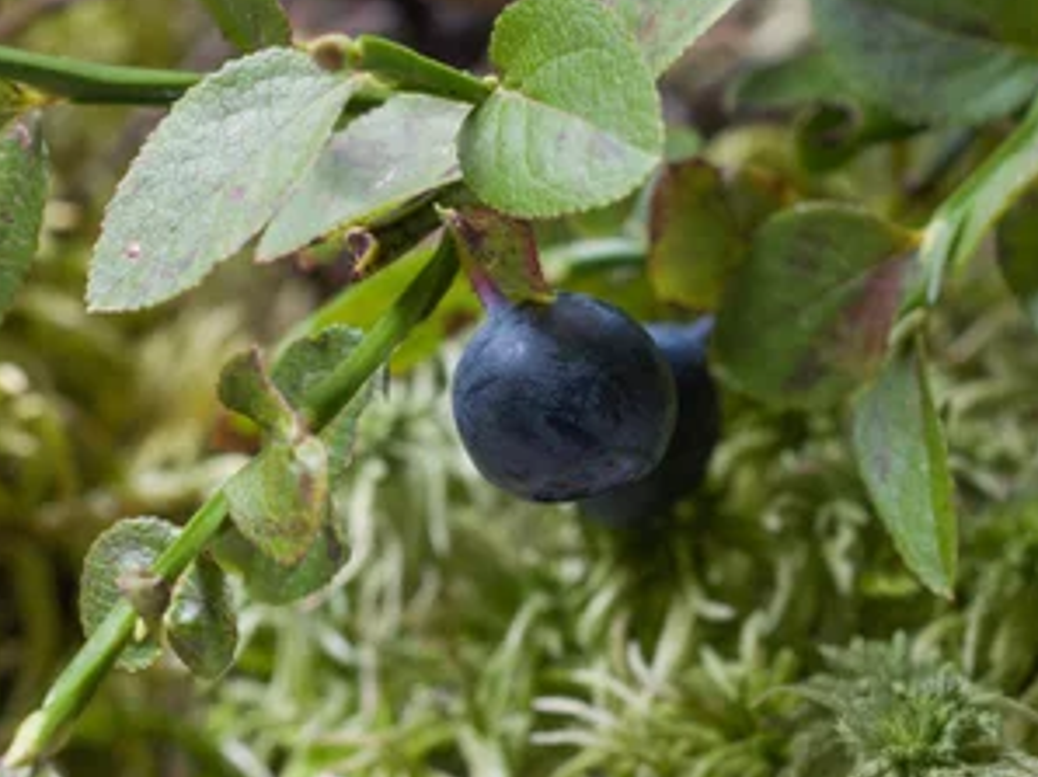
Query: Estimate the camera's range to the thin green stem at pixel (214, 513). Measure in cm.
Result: 11 cm
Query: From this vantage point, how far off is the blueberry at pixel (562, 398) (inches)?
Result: 4 in
